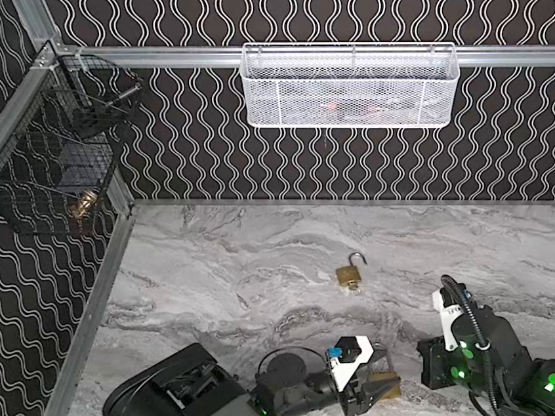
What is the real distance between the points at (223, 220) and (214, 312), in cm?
26.2
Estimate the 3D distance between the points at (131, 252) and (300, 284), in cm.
40.7
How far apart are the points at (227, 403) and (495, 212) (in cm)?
91.0
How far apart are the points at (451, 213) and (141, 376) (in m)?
0.888
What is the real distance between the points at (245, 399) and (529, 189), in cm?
97.7
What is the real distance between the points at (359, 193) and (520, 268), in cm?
43.0
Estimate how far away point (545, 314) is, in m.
1.029
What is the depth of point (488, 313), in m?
0.604
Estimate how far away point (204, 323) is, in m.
1.018
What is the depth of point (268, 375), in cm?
69.7
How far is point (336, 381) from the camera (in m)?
0.766
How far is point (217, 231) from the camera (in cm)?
117.5
